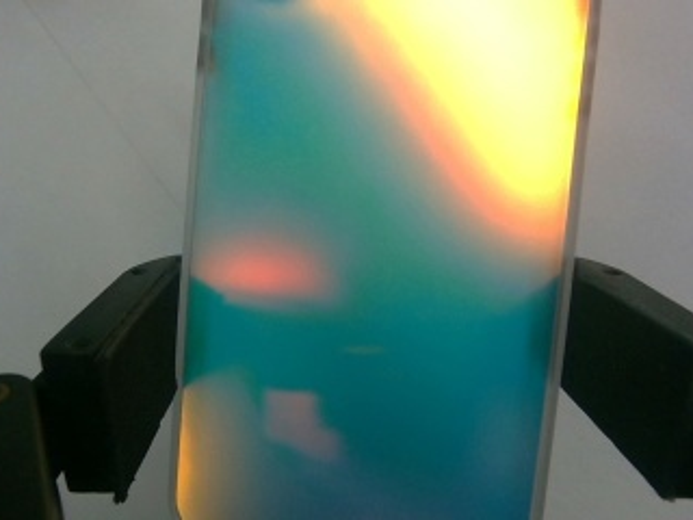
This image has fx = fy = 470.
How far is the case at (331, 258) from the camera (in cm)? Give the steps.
Actual size ≈ 6.7 cm
Edges: (185, 255), (573, 264)
Size in pixels = √((573 − 185)² + (264 − 255)²) = 388 px
Distance = focal length × actual size ÷ size in pixels = 470 × 6.7 ÷ 388 = 8.1 cm
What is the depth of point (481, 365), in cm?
8.1
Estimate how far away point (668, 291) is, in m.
0.176
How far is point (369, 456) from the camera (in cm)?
8.3
